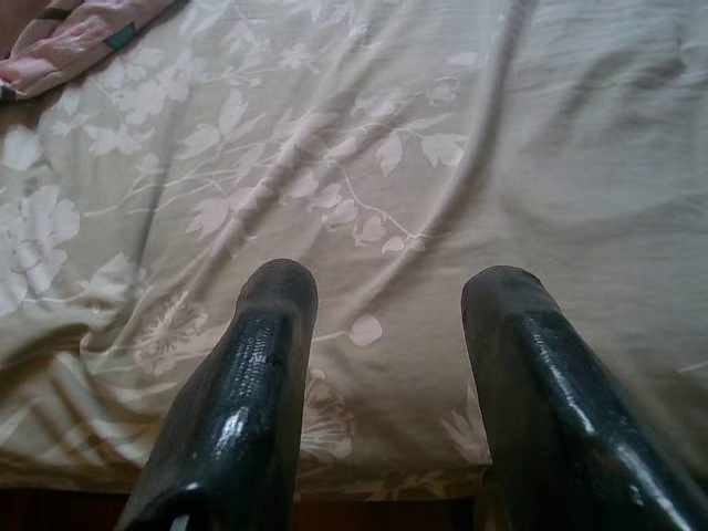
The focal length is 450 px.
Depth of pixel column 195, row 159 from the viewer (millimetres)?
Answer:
About 380 mm from the camera.
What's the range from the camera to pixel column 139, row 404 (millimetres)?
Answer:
The depth is 311 mm.
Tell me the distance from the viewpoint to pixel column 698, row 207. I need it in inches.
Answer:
I'd say 11.5 in.
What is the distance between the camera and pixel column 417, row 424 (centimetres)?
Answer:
28.5 cm, roughly.
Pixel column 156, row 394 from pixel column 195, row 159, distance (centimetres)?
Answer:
Straight line: 19.4 cm.
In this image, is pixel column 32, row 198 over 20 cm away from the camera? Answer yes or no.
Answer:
Yes.
